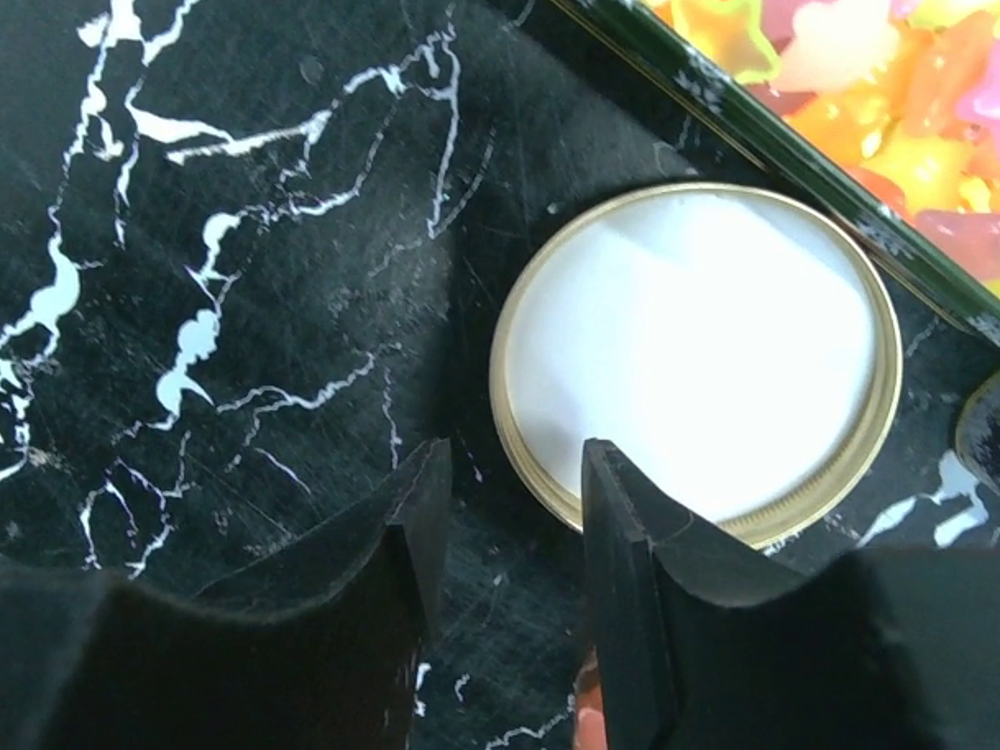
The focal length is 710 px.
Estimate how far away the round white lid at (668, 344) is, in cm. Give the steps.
True size ≈ 8.0 cm
Opposite edges: (512, 315), (869, 383)
Size in the image = √((869 − 512)² + (383 − 315)²) = 363 px
Depth = focal length × true size / size in the image = 710 × 8.0 / 363 = 15.6 cm
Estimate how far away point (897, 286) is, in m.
0.152
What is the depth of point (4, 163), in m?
0.154
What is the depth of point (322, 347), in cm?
16.4
